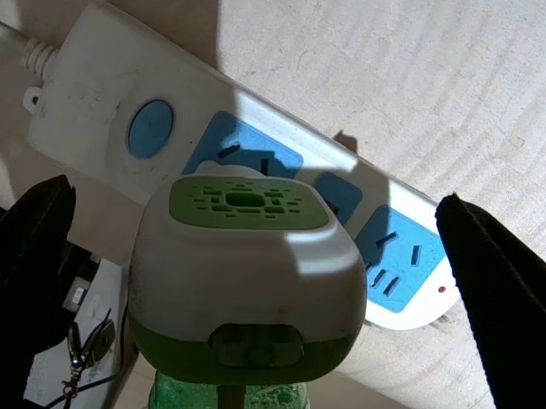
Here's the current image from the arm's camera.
Depth of the power strip seen at [88, 91] from the viewer? Answer in metres.
Answer:
Approx. 0.153 metres.
what depth is the spot at pixel [0, 58] at
Answer in metres.
Answer:
Approx. 0.169 metres.
farther from camera: the spot at pixel [299, 116] or the blue button seen at [151, 129]?
Answer:
The spot at pixel [299, 116].
At what distance from the camera does the spot at pixel [209, 111] appear? Answer in metres.
Answer:
Approx. 0.160 metres.
Could you estimate how far the spot at pixel [29, 36] is from the camera? Answer in metres.
Answer:
Approx. 0.170 metres.
How long would a straight line from the power strip seen at [88, 91] to the blue button seen at [151, 129] be? Answer in metres.
Answer:
Approx. 0.024 metres.
